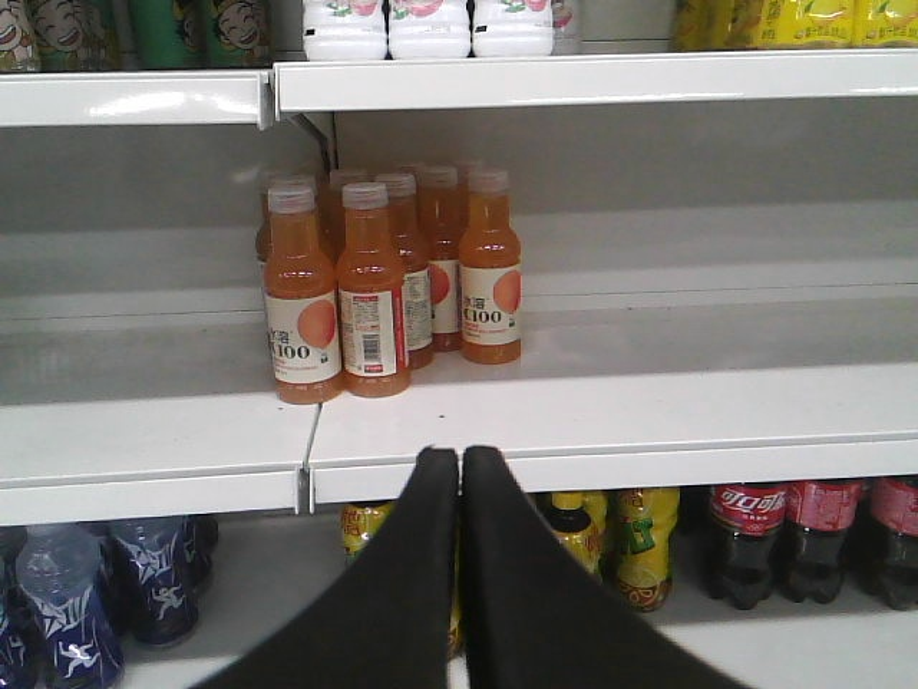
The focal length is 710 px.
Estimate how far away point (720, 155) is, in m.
0.849
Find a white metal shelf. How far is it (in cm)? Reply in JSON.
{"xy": [646, 432], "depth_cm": 60.5}
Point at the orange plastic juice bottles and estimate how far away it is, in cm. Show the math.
Location: (304, 302)
Edges: (293, 182), (308, 404)
Apparent size = √((308 - 293)² + (404 - 182)²) = 223 px
Physical size ≈ 20.3 cm
Distance = focal length × physical size / apparent size = 710 × 20.3 / 223 = 64.6 cm
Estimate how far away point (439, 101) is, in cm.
46.6
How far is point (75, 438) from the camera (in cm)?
61.3
